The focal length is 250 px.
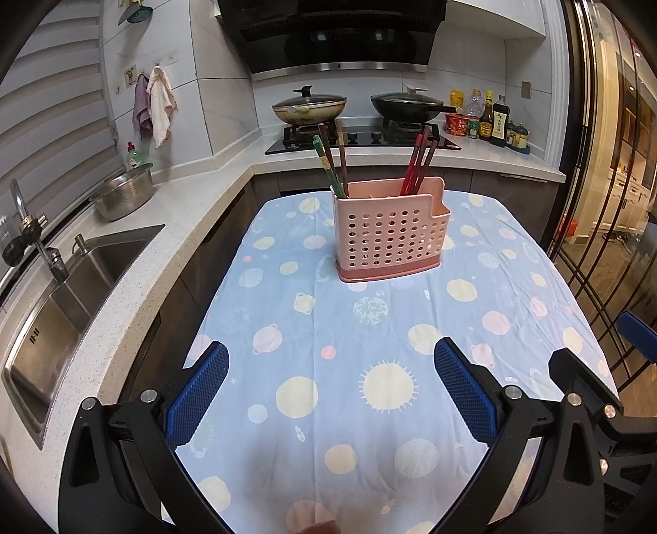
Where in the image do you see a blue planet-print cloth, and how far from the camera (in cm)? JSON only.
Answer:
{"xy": [369, 370], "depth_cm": 29.0}

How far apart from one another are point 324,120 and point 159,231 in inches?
30.47

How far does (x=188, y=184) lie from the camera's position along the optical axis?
0.73m

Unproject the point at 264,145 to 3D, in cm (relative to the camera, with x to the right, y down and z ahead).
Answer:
(-29.2, -54.5, 102.1)

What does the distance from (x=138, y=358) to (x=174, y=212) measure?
404 mm

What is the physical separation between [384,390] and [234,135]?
108.4 cm

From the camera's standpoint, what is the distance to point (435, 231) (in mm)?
347

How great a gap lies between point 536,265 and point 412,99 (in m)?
0.80

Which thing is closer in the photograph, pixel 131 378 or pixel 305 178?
pixel 131 378

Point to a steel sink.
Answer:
(61, 296)

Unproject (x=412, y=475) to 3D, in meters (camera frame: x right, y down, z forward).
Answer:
(0.086, 0.216, 0.184)

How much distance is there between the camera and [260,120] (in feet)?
3.94

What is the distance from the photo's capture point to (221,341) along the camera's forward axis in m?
0.33

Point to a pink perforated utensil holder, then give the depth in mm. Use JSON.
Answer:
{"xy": [390, 238], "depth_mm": 343}

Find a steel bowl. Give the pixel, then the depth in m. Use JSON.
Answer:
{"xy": [123, 197], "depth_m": 0.593}

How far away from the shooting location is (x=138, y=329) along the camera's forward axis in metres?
0.30

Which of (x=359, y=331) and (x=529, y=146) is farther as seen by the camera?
(x=529, y=146)

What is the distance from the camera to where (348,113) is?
3.830ft

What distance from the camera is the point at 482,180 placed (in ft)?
2.58

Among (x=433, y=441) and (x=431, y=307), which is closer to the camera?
(x=433, y=441)

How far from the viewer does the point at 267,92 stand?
1089 mm
